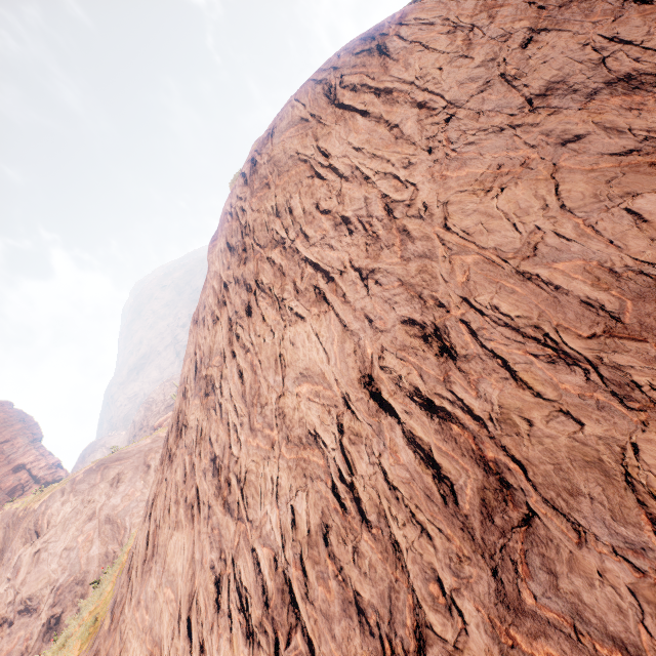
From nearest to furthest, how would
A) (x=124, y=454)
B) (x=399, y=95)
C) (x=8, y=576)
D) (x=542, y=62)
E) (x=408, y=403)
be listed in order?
(x=408, y=403), (x=542, y=62), (x=399, y=95), (x=8, y=576), (x=124, y=454)

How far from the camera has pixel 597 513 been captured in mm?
2053

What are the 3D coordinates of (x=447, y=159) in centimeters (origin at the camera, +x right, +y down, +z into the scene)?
(134, -190, 369)

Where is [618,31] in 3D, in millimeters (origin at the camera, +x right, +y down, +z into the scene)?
(2815, -2875, 3178)

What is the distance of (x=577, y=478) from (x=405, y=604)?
63.4 inches

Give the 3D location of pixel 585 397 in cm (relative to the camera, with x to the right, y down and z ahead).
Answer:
(181, 49, 231)

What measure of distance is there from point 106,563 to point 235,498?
22098 millimetres

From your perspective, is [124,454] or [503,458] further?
[124,454]

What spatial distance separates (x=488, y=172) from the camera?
3371mm

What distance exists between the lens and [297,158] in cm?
546

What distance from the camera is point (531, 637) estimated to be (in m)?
2.00

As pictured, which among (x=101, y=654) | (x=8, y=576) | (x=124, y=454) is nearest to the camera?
(x=101, y=654)

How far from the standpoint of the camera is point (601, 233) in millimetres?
2629

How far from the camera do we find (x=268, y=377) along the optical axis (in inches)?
192

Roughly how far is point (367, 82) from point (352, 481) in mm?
5301

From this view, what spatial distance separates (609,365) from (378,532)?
2.26m

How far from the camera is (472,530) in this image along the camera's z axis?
7.96ft

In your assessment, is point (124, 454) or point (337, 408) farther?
point (124, 454)

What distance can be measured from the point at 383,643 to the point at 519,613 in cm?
113

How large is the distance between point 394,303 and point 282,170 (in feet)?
12.0

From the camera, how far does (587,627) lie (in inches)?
73.8

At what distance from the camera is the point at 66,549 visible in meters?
20.4

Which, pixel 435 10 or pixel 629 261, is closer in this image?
pixel 629 261
